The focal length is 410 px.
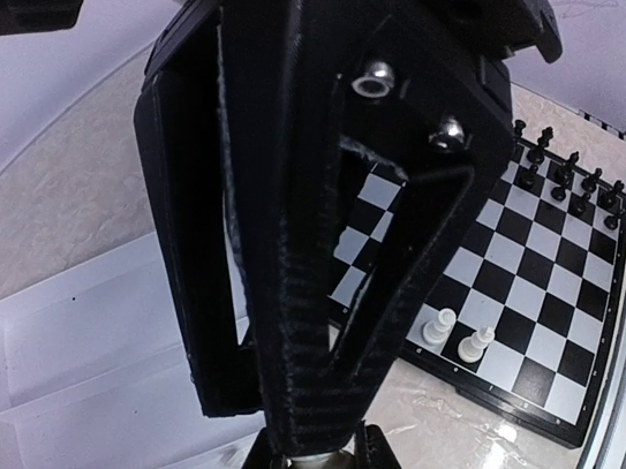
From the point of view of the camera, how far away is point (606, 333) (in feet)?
0.918

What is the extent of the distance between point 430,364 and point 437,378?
1.9 centimetres

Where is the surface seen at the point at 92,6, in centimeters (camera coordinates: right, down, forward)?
(-31.7, -33.1, 46.6)

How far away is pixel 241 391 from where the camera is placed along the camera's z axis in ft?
0.277

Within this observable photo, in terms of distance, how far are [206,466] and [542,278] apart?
0.308 m

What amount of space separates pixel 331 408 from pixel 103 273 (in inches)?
12.83

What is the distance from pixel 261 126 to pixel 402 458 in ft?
0.920

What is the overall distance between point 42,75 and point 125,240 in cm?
31.6

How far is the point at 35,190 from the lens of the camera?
0.410 m

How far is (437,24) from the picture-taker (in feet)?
0.200

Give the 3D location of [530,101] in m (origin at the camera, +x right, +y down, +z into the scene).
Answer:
(0.284, -0.174, 0.463)

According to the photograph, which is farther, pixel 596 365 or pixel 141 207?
pixel 141 207

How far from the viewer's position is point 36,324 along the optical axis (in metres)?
0.318

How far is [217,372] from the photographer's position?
82 mm

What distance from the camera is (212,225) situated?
0.083 metres

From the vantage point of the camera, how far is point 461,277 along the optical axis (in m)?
0.315

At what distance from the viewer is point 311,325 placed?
0.200 ft

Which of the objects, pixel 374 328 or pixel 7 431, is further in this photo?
pixel 7 431

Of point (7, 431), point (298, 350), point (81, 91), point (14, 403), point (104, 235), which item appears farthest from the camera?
point (81, 91)

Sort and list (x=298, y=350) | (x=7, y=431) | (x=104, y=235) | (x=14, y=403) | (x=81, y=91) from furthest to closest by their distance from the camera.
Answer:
(x=81, y=91) → (x=104, y=235) → (x=14, y=403) → (x=7, y=431) → (x=298, y=350)

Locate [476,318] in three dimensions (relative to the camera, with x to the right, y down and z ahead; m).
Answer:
(0.127, 0.065, 0.296)

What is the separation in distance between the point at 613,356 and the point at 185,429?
367 mm

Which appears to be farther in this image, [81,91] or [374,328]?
[81,91]
